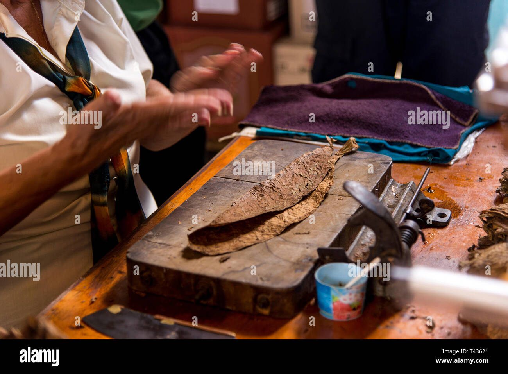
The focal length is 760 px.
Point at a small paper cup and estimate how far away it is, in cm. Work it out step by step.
Location: (338, 294)
Edge pixels: (333, 262), (347, 320)
Span in pixels = √((347 − 333)² + (320 − 262)²) = 60 px
Physical span ≈ 7.0 cm
Depth = focal length × physical span / span in pixels = 760 × 7.0 / 60 = 88.7 cm
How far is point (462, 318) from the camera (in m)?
0.887
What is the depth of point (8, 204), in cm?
95.0
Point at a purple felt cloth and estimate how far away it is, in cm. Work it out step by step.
Location: (362, 111)
Edge pixels: (255, 105), (474, 117)
Span in pixels = √((474 − 255)² + (117 − 105)²) = 219 px
Physical span ≈ 40.2 cm
Depth = focal length × physical span / span in pixels = 760 × 40.2 / 219 = 139.5 cm
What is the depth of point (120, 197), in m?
1.171
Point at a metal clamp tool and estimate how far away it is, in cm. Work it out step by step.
Location: (387, 227)
Edge pixels: (323, 262), (429, 170)
Span in pixels = √((429 − 323)² + (262 − 170)²) = 140 px
Physical span ≈ 17.6 cm
Depth = focal length × physical span / span in pixels = 760 × 17.6 / 140 = 95.5 cm
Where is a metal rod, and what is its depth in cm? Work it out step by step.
Location: (417, 191)
Edge pixels: (402, 220), (429, 167)
Span in pixels = √((429 − 402)² + (220 − 167)²) = 59 px
Physical span ≈ 8.5 cm
Depth = focal length × physical span / span in pixels = 760 × 8.5 / 59 = 109.5 cm
